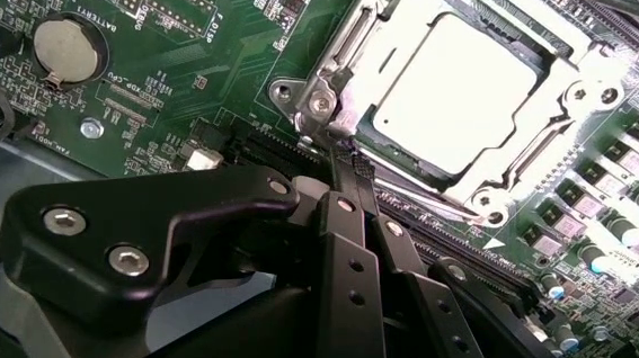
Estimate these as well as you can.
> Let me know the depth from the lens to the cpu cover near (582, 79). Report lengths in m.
0.141 metres
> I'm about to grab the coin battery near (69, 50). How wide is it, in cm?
2.4 centimetres
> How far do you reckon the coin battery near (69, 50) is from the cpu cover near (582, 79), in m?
0.163 metres
